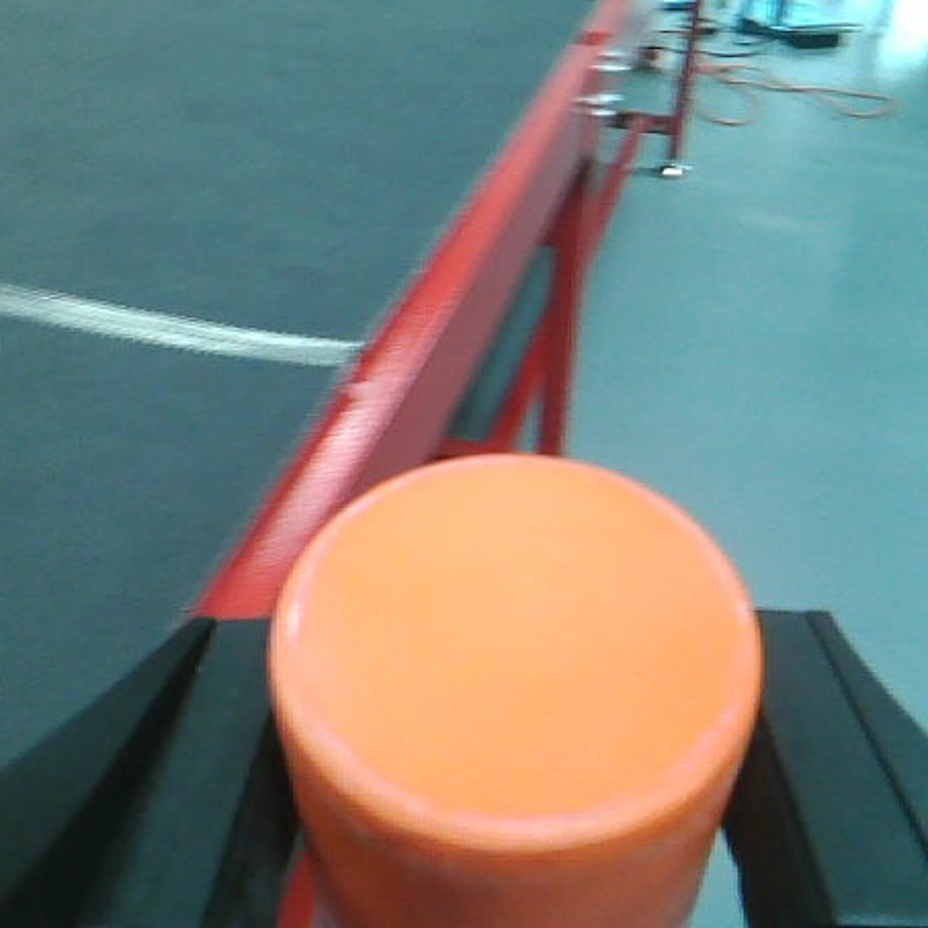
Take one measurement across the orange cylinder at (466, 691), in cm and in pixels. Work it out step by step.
True span ≈ 4.5 cm
Edges: (273, 691), (758, 691)
Span in pixels = 758 - 273 = 485 px
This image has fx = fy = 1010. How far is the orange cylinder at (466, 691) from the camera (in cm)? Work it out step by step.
Distance = focal length * true span / span in pixels = 1010 * 4.5 / 485 = 9.4 cm
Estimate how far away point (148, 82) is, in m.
0.985
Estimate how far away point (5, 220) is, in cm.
77.0
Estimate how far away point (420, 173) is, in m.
0.849
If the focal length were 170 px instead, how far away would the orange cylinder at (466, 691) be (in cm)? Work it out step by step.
Distance = focal length * true span / span in pixels = 170 * 4.5 / 485 = 1.6 cm
